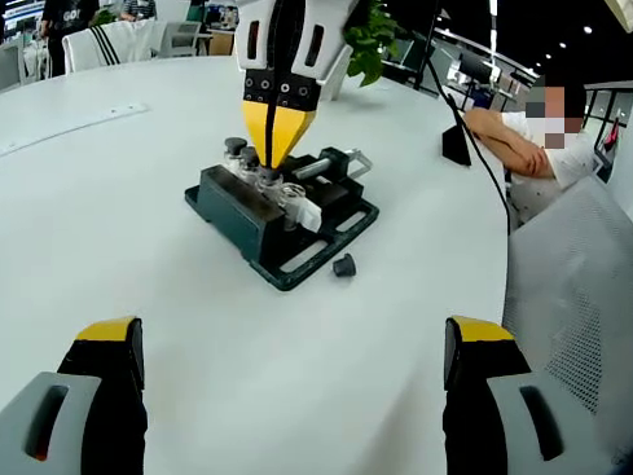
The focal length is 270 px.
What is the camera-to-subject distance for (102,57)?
0.591 meters

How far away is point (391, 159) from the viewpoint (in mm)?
441

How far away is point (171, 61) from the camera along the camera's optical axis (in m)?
0.764

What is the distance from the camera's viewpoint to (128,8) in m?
1.949

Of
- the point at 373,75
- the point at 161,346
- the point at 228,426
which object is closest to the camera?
the point at 228,426

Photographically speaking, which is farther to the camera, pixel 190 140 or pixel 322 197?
pixel 190 140

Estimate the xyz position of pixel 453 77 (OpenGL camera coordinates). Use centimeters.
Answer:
(280.4, 300.8, -422.0)

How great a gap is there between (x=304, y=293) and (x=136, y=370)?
0.138 m

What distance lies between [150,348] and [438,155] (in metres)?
0.599

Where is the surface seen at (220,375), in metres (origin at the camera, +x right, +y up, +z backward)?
(-0.053, -0.082, -0.138)

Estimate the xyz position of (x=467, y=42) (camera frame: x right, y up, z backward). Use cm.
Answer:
(336.6, 391.3, -402.4)

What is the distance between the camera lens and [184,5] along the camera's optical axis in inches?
94.18

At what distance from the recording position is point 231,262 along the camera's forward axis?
203mm

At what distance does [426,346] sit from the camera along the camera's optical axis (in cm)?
18.8

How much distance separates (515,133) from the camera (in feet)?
2.225

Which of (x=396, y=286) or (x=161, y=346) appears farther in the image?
(x=396, y=286)

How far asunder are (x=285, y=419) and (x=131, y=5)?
4237mm

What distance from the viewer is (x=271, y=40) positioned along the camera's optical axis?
0.144 meters

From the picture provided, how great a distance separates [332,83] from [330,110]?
0.096 metres

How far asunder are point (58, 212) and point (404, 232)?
0.359 metres

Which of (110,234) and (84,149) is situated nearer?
(110,234)

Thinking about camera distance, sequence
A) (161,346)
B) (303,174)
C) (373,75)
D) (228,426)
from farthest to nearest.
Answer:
(373,75)
(303,174)
(161,346)
(228,426)

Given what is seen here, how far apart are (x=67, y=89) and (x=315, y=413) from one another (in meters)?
0.833
